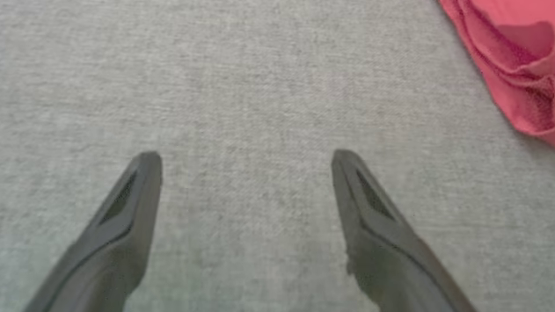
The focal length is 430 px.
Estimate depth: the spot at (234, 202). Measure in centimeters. Depth: 11.8 centimeters.
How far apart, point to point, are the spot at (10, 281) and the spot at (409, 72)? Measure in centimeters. Roughly 13.9 centimeters.
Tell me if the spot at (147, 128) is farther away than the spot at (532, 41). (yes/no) No.
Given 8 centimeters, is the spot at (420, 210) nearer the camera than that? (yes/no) No.
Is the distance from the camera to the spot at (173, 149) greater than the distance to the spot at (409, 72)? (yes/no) No.
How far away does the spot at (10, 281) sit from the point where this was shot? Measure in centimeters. Somewhere near 9.7 centimeters.
